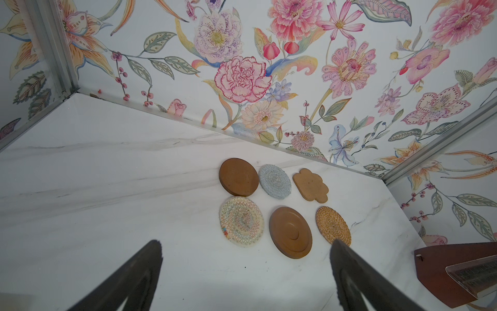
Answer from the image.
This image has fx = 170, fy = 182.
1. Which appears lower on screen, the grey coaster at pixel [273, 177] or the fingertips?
the fingertips
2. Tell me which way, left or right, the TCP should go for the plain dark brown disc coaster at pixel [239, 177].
left
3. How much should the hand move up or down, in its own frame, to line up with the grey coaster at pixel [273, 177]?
down by 201 millimeters
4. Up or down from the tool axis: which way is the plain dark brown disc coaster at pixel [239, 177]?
down
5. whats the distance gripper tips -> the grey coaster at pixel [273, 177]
~414 millimeters
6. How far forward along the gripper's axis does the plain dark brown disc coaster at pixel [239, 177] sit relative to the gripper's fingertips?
~310 millimeters
